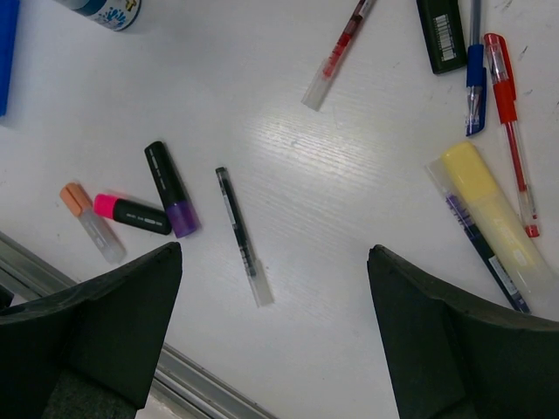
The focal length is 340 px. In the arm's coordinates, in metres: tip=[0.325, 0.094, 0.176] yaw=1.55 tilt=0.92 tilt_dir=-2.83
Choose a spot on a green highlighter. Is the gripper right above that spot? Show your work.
Green highlighter: pixel (439, 15)
Spot straight below the gripper: (353, 225)
Offset right in the picture ≈ 0.067 m
Offset up in the picture ≈ 0.158 m
Picture right, in the arm's axes = (cos(yaw), sin(yaw)) = (cos(1.55), sin(1.55)) = (0.021, 1.000)
Picture up, in the arm's axes = (-sin(yaw), cos(yaw)) = (-1.000, 0.021)
Move = offset right × picture right + offset up × picture up = 0.067 × (0.021, 1.000) + 0.158 × (-1.000, 0.021) = (-0.157, 0.070) m
Goal = tip + move = (0.325, 0.094) + (-0.157, 0.070) = (0.168, 0.164) m
Length of the move = √((-0.157)² + 0.070²) = 0.172 m
Lined up (within 0.02 m)? 0.172 ≥ 0.02, so no
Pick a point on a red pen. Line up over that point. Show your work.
Red pen: pixel (495, 45)
Spot straight below the gripper: (353, 225)
Offset right in the picture ≈ 0.104 m
Offset up in the picture ≈ 0.132 m
Picture right, in the arm's axes = (cos(yaw), sin(yaw)) = (cos(1.55), sin(1.55)) = (0.021, 1.000)
Picture up, in the arm's axes = (-sin(yaw), cos(yaw)) = (-1.000, 0.021)
Move = offset right × picture right + offset up × picture up = 0.104 × (0.021, 1.000) + 0.132 × (-1.000, 0.021) = (-0.130, 0.107) m
Goal = tip + move = (0.325, 0.094) + (-0.130, 0.107) = (0.195, 0.201) m
Length of the move = √((-0.130)² + 0.107²) = 0.168 m
Lined up before moving (within 0.02 m)? 0.168 ≥ 0.02, so no
